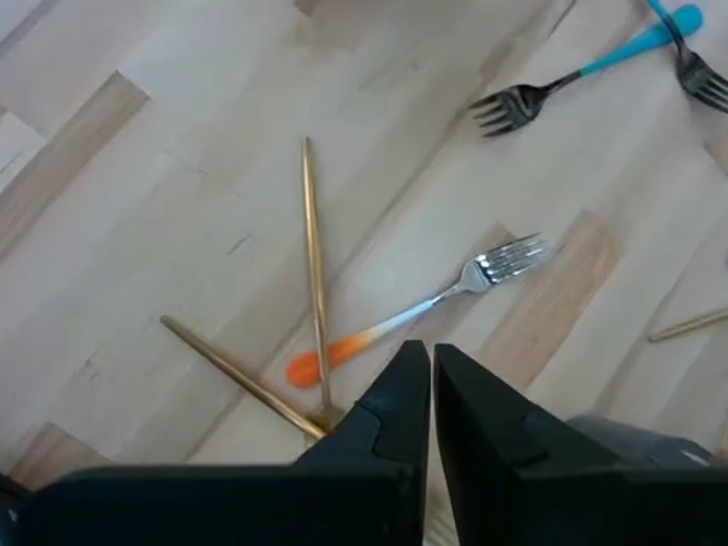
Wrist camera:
Tell me the distance from the camera to the spot at pixel (334, 395). Report lengths in centimeters. Answer: roughly 29.0 centimetres
Tell me the distance from the camera to the spot at pixel (175, 451). Report lengths in centimeters. Answer: roughly 27.6 centimetres
Tell me the distance from the camera to the spot at pixel (492, 97). Report lengths in centimeters. Answer: roughly 30.8 centimetres
Tell me the distance from the camera to the spot at pixel (75, 149). Report lengths in centimeters. Answer: roughly 27.0 centimetres
